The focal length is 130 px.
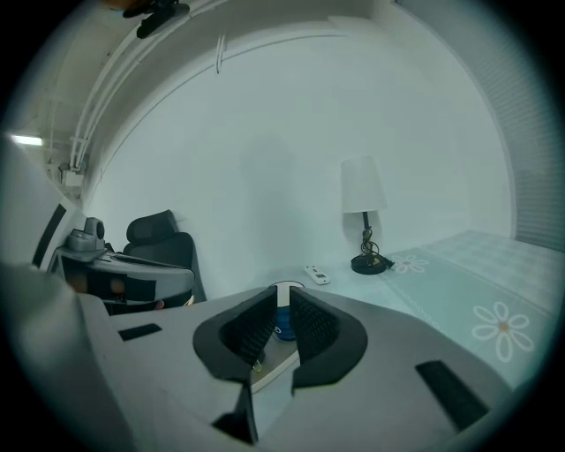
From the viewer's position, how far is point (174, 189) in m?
0.638

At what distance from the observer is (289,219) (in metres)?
0.539

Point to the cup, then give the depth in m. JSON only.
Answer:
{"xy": [284, 326], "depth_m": 0.179}

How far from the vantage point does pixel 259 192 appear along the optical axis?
55.2cm

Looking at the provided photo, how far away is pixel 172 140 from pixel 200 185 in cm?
44.0

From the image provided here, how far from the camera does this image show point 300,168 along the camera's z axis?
50.9cm

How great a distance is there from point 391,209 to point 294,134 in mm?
508

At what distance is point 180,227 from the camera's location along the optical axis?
2.144 ft

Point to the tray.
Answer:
(270, 367)

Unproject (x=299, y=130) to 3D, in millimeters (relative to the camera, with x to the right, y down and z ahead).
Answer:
(68, -397, 491)

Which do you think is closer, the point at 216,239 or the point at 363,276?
the point at 363,276

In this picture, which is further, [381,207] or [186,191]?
[186,191]

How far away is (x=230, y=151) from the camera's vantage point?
556 mm

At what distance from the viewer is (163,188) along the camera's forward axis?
65.5 centimetres

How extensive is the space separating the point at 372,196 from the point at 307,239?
0.286 metres

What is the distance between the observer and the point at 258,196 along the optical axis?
1.817 ft

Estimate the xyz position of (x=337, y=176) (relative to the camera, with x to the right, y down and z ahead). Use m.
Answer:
(0.212, -0.190, 0.485)

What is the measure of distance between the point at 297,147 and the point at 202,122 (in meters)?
0.573

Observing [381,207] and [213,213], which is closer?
[381,207]
